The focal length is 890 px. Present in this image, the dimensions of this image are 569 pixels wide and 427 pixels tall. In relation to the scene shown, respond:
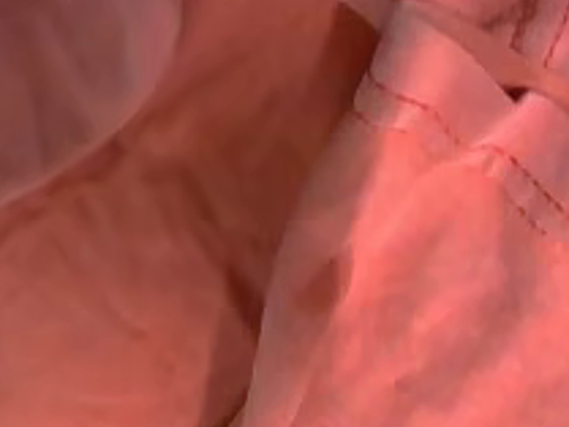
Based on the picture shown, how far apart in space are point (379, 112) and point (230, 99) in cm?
3.7

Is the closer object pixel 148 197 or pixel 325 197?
pixel 325 197

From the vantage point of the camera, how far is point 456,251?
0.565 feet

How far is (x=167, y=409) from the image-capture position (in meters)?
0.212

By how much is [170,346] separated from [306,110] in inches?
2.64

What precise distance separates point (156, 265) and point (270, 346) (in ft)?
0.128

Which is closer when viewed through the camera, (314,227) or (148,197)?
(314,227)

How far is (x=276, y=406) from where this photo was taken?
0.592 ft

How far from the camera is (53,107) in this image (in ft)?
0.671

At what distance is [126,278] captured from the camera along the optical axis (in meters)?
0.207

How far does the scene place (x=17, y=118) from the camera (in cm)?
21.0

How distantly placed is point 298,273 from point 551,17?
0.065 m

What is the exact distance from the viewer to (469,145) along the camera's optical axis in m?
0.162

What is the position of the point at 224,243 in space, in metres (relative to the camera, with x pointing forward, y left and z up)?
(0.194, 0.013, -0.007)

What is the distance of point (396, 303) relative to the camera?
0.590 feet

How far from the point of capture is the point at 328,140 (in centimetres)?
17.7

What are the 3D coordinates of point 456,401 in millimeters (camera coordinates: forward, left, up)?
(180, -35, -38)

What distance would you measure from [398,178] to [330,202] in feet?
0.045

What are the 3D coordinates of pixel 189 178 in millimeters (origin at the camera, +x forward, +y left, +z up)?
(193, 21, 8)

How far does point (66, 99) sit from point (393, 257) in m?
0.084

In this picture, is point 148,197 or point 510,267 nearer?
point 510,267
